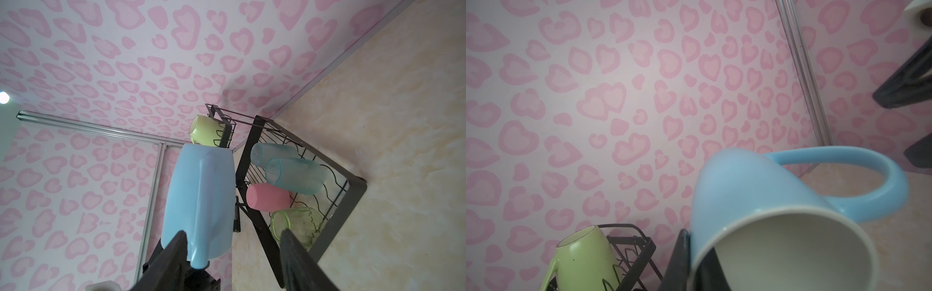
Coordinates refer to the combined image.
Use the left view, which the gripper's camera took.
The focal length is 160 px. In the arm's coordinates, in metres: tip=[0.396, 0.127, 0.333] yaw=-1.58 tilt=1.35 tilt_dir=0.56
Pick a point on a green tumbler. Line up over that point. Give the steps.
Green tumbler: at (297, 221)
Where the gripper would land: (464, 238)
Gap right in the image ≈ -0.180 m
Gap up in the image ≈ 0.031 m
Image right, in the arm's axes = (cos(yaw), sin(yaw)) = (cos(-1.58), sin(-1.58)) = (-0.009, -1.000)
Image up, in the arm's axes = (-sin(yaw), cos(yaw)) = (1.000, -0.009)
Move = gap right × image right + gap up × image up = -0.180 × (-0.009, -1.000) + 0.031 × (1.000, -0.009) = (0.033, 0.180) m
Target = tip + move = (0.396, 0.127) + (0.033, 0.180) = (0.429, 0.307) m
Distance to move = √(0.033² + 0.180²) = 0.183 m
Already lined up (within 0.02 m)? 0.183 ≥ 0.02, so no
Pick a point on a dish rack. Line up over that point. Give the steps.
Dish rack: at (353, 191)
Where the gripper would land: (464, 238)
Gap right in the image ≈ -0.079 m
Gap up in the image ≈ 0.067 m
Image right, in the arm's axes = (cos(yaw), sin(yaw)) = (cos(-1.58), sin(-1.58)) = (-0.009, -1.000)
Image up, in the arm's axes = (-sin(yaw), cos(yaw)) = (1.000, -0.009)
Move = gap right × image right + gap up × image up = -0.079 × (-0.009, -1.000) + 0.067 × (1.000, -0.009) = (0.068, 0.078) m
Target = tip + move = (0.396, 0.127) + (0.068, 0.078) = (0.464, 0.205) m
Distance to move = √(0.068² + 0.078²) = 0.103 m
Already lined up (within 0.02 m)? 0.103 ≥ 0.02, so no
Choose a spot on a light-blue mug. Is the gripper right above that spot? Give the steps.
Light-blue mug: at (199, 197)
Where the gripper would land: (464, 238)
Gap right in the image ≈ -0.040 m
Gap up in the image ≈ 0.030 m
Image right, in the arm's axes = (cos(yaw), sin(yaw)) = (cos(-1.58), sin(-1.58)) = (-0.009, -1.000)
Image up, in the arm's axes = (-sin(yaw), cos(yaw)) = (1.000, -0.009)
Move = gap right × image right + gap up × image up = -0.040 × (-0.009, -1.000) + 0.030 × (1.000, -0.009) = (0.030, 0.040) m
Target = tip + move = (0.396, 0.127) + (0.030, 0.040) = (0.426, 0.167) m
Distance to move = √(0.030² + 0.040²) = 0.050 m
Lined up (within 0.02 m)? 0.050 ≥ 0.02, so no
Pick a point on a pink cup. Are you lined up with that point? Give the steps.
Pink cup: at (267, 197)
Where the gripper would land: (464, 238)
Gap right in the image ≈ -0.268 m
Gap up in the image ≈ 0.096 m
Image right, in the arm's axes = (cos(yaw), sin(yaw)) = (cos(-1.58), sin(-1.58)) = (-0.009, -1.000)
Image up, in the arm's axes = (-sin(yaw), cos(yaw)) = (1.000, -0.009)
Move = gap right × image right + gap up × image up = -0.268 × (-0.009, -1.000) + 0.096 × (1.000, -0.009) = (0.098, 0.267) m
Target = tip + move = (0.396, 0.127) + (0.098, 0.267) = (0.494, 0.394) m
Distance to move = √(0.098² + 0.267²) = 0.284 m
Lined up (within 0.02 m)? 0.284 ≥ 0.02, so no
